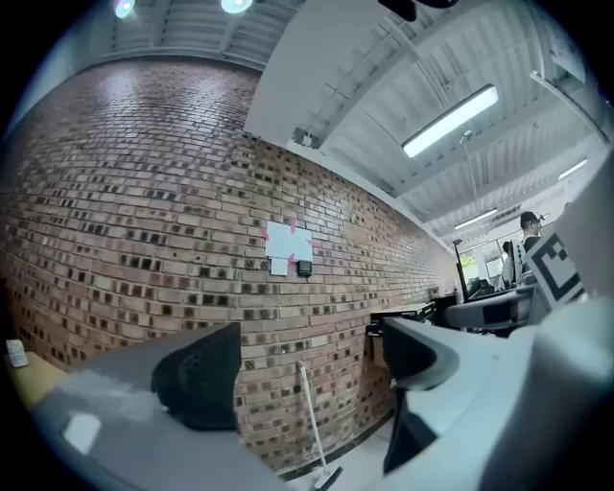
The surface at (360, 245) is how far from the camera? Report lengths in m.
1.199 m
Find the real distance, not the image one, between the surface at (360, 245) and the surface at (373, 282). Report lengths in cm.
33.7 cm
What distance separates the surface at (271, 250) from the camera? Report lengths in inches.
30.3 in
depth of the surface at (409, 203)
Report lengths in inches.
98.0 in
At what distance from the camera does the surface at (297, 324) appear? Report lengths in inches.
28.1 in
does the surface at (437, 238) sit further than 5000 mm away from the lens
No
